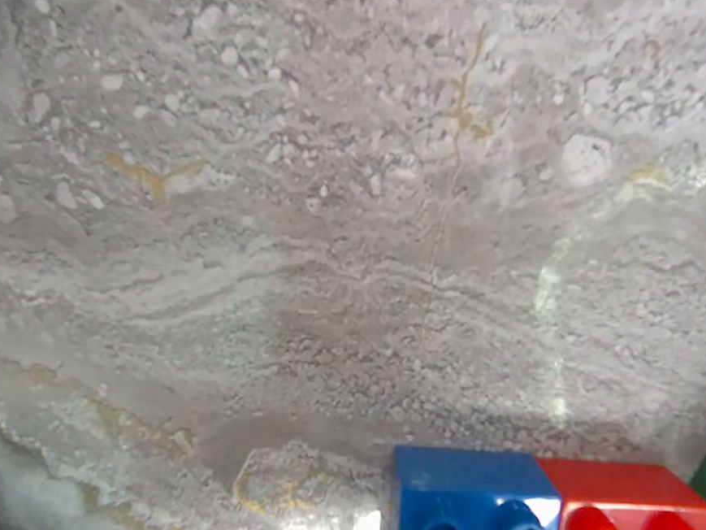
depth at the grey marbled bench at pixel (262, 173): 11.7 centimeters
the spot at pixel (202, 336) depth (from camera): 11.9 centimeters
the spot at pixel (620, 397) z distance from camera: 12.1 centimeters
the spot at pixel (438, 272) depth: 11.9 centimeters
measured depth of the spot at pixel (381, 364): 12.0 centimeters
